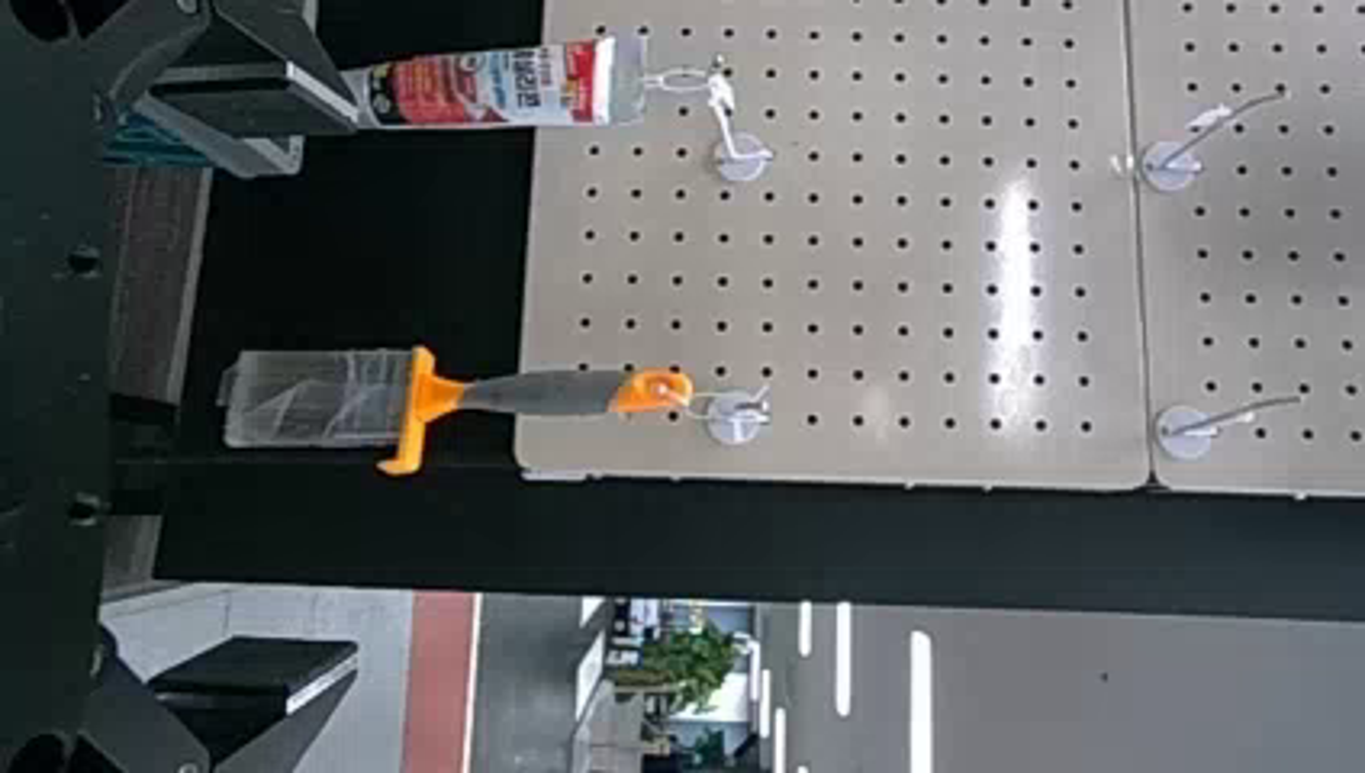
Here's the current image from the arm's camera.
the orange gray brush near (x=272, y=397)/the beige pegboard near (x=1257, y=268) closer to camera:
The orange gray brush.
